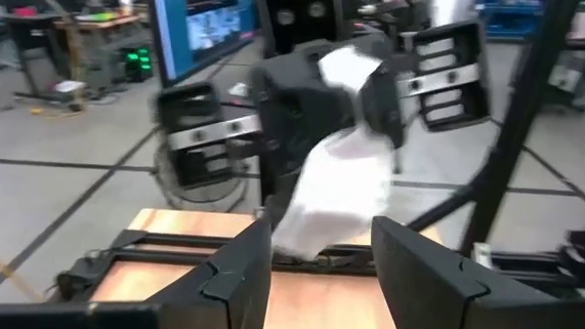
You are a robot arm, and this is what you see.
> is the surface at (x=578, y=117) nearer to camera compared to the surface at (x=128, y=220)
nope
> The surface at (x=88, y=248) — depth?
The surface at (x=88, y=248) sits about 1.83 metres away.
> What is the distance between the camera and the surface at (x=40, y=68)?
Roughly 3.87 metres from the viewpoint.
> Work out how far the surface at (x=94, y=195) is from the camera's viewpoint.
Roughly 2.27 metres from the viewpoint.
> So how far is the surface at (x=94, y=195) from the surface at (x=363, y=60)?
About 2.55 metres.
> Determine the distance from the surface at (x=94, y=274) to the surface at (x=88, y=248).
About 1.44 metres apart.
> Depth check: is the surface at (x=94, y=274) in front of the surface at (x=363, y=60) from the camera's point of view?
nope
